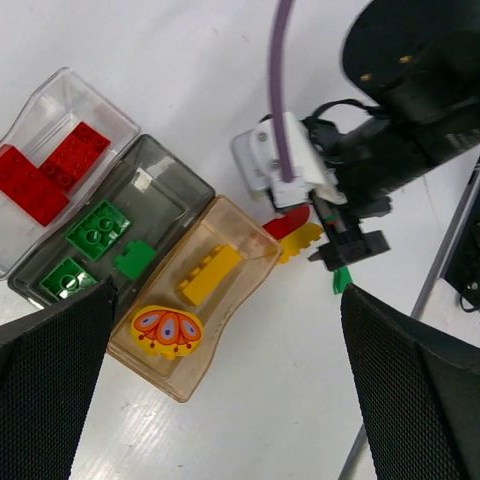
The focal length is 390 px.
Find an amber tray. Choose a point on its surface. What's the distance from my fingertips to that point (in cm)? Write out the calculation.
Where the fingertips would meet: pixel (226, 289), depth ~ 14.9 cm
Amber tray: pixel (223, 290), depth ~ 40.1 cm
Forward = object depth - fingertip depth = 40.1 - 14.9 = 25.2 cm
Right of the fingertips ~ -1.3 cm
Down from the fingertips ~ 3.1 cm
Straight-line distance = sqrt(forward**2 + right**2 + down**2) = sqrt(25.2**2 + (-1.3)**2 + 3.1**2) = 25.4 cm
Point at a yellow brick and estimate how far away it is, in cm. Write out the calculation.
Position in the image: (208, 272)
Edge pixels: (185, 299), (234, 248)
Span in pixels = sqrt((234 - 185)**2 + (299 - 248)**2) = 71 px
True span ~ 6.6 cm
Depth = focal length * true span / span in pixels = 390 * 6.6 / 71 = 36.3 cm
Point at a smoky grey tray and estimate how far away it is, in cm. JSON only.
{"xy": [165, 186], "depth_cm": 38.8}
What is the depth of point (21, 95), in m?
0.356
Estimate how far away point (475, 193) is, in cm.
56.5
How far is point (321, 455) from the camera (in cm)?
41.5
